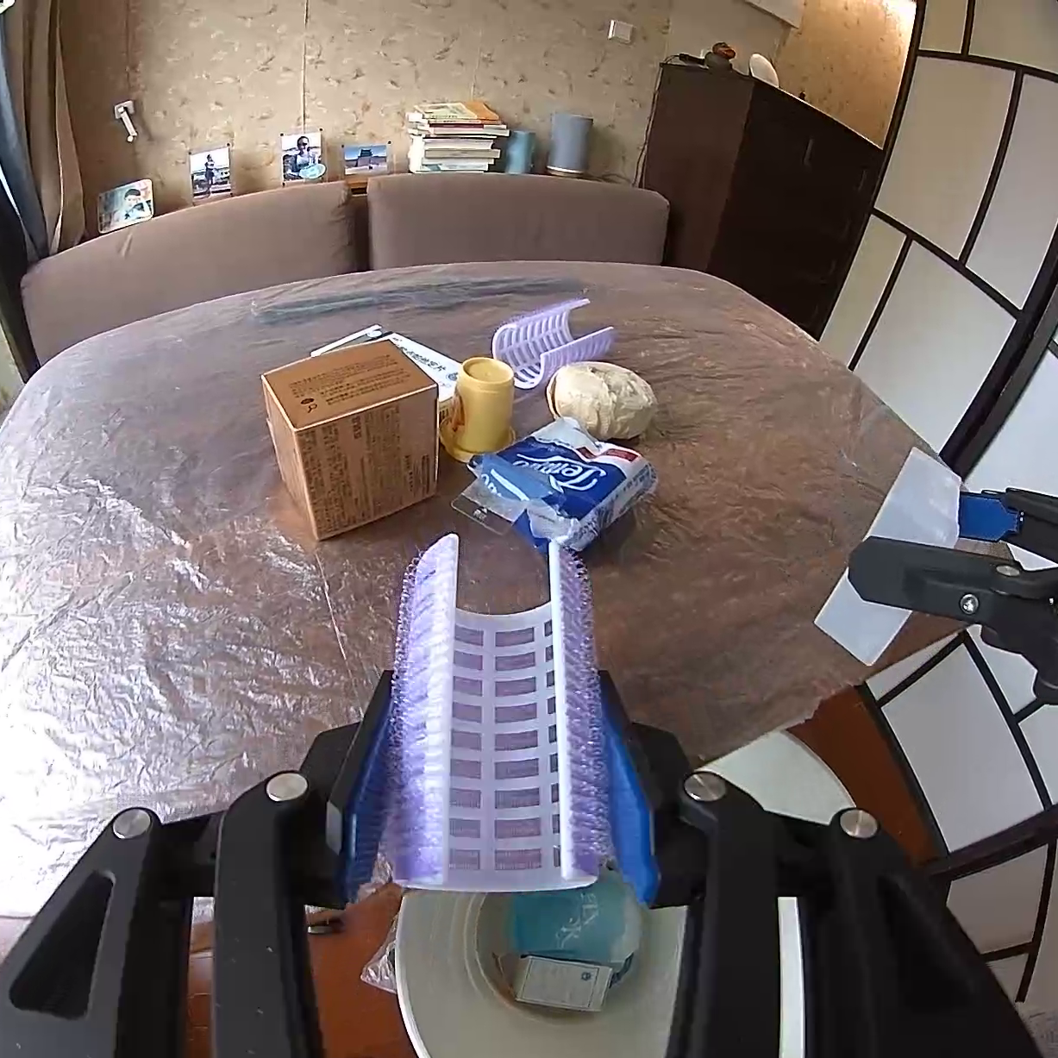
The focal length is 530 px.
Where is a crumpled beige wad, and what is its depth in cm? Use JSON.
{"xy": [602, 402], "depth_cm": 24.8}
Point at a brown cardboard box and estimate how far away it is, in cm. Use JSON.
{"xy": [352, 441], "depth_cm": 18.1}
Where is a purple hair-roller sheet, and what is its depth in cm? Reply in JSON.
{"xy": [498, 716], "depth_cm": 9.5}
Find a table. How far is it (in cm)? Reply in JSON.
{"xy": [93, 656], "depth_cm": 16.3}
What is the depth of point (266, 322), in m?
0.332
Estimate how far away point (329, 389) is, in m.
0.180
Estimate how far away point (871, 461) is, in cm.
29.4
